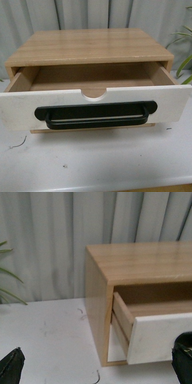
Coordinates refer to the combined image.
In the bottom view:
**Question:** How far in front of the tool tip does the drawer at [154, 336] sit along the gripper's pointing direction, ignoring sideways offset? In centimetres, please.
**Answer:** 11

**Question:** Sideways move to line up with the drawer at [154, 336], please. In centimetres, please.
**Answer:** 9 to the right

